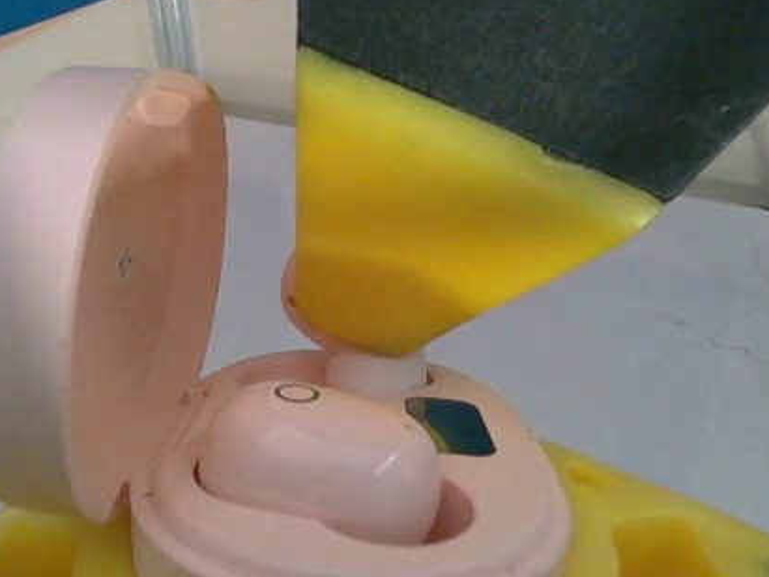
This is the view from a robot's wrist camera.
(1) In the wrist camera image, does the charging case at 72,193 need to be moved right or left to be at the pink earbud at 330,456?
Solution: right
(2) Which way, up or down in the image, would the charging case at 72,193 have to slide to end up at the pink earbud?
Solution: down
